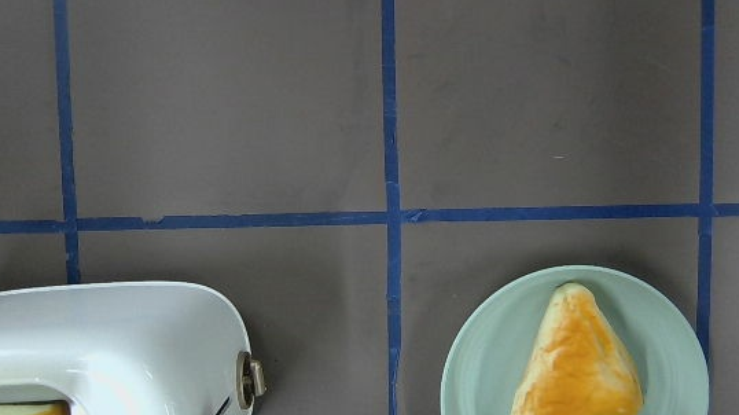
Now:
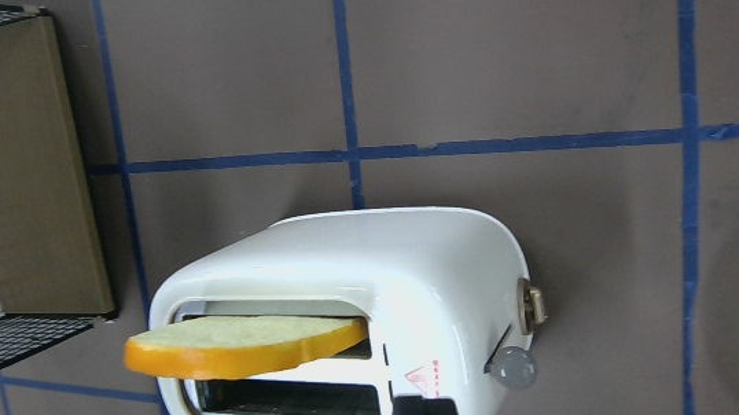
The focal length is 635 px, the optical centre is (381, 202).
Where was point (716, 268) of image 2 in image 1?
[415, 335]
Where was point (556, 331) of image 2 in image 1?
[276, 402]
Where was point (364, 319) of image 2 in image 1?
[66, 403]
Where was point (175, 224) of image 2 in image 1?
out of view
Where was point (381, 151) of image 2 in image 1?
[101, 223]
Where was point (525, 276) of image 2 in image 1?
[246, 350]
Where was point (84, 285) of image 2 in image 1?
out of view
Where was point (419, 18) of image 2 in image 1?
[149, 92]
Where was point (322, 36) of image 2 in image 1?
[40, 98]
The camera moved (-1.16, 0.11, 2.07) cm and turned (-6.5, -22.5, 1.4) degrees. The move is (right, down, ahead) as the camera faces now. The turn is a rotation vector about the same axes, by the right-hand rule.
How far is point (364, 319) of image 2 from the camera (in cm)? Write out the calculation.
Match in image 1: (66, 403)
Lens distortion: small
Without the rotation = (66, 403) rotated by (6.5, 22.5, -1.4) degrees = (346, 313)
Parallax in x = 346 - 364 = -18 px
Pixels from centre = 346 - 381 = -35 px
Depth = (focal length * move right - pixels from centre * move ahead) / parallax = (635 * (-1.16) - (-35) * 2.07) / (-18) = (-736.6 - (-72.45)) / (-18) = -664.15 / (-18) = 36.9 cm
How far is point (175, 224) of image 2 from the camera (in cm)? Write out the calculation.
Match in image 1: out of view, so can't triangulate
Depth: about 59.7 cm
